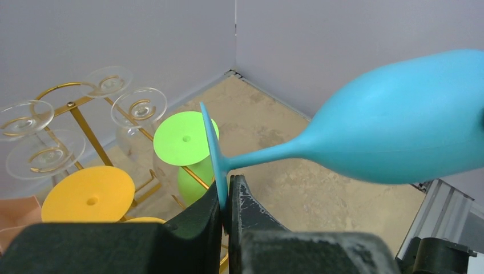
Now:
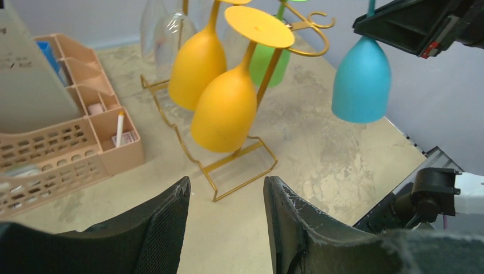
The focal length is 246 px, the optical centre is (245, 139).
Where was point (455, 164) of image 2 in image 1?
[459, 192]
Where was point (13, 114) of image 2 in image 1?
out of view
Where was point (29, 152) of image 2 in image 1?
out of view
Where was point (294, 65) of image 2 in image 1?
[257, 129]
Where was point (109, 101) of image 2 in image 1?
hidden
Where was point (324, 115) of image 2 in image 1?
[300, 181]
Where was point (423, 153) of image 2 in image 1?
[420, 186]
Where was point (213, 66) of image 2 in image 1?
hidden
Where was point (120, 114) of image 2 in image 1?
out of view
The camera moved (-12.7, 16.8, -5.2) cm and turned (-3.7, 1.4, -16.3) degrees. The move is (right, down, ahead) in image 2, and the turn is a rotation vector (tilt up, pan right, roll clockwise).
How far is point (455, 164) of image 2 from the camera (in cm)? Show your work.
Match in image 1: (459, 192)
Lens distortion: small
Corrected for the turn = (459, 192) rotated by (3.7, -1.4, 16.3) degrees = (425, 230)
Parallax in y = 230 − 164 = 66 px
Pixels from centre = 230 − 139 = 91 px
Depth = (focal length × move down − pixels from centre × move ahead) / parallax = (246 × 16.8 − 91 × (-5.2)) / 66 = (4132.8 − (-473.2)) / 66 = 4606 / 66 = 69.8 cm
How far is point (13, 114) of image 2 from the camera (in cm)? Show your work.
Match in image 1: out of view, so can't triangulate
Depth ≈ 35.8 cm
